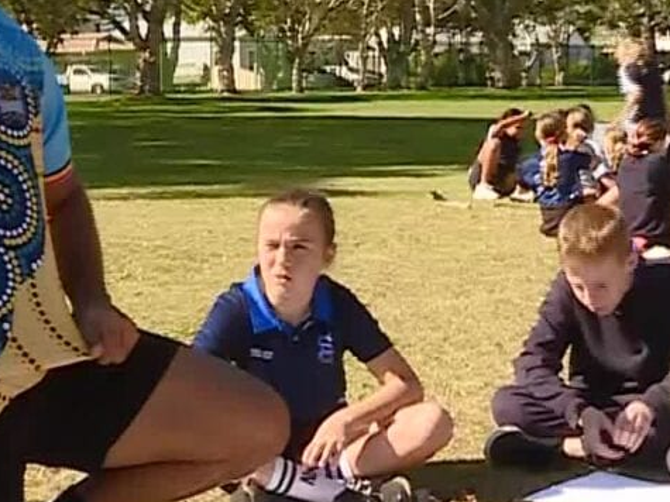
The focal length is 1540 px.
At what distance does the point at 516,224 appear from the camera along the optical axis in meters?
12.8

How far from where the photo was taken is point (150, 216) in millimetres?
13181

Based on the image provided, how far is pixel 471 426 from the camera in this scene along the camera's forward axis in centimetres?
584

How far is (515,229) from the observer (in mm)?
12519

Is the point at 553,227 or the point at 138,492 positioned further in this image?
the point at 553,227

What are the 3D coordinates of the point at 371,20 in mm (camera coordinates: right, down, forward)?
(1393, -8749, 59027)

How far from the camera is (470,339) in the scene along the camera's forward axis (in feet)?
24.9

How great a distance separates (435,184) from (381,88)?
4508 centimetres

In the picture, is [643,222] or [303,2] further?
[303,2]

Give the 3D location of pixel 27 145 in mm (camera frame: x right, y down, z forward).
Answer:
(-677, -230, 3406)

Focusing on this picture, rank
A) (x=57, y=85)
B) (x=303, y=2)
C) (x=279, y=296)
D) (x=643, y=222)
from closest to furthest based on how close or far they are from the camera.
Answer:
(x=57, y=85)
(x=279, y=296)
(x=643, y=222)
(x=303, y=2)

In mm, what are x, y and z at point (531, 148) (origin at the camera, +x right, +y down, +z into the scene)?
(2701, -1404, 21315)

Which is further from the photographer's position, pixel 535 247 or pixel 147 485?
pixel 535 247

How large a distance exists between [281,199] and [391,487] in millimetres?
958

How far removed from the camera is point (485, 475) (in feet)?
17.1

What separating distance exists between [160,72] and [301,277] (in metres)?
48.9

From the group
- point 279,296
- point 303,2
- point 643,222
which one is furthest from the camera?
point 303,2

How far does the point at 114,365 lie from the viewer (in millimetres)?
3621

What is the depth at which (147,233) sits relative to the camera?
468 inches

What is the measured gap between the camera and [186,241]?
11365 millimetres

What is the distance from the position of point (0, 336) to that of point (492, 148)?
12.0 m

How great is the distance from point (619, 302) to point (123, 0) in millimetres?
46535

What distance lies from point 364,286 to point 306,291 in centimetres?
432
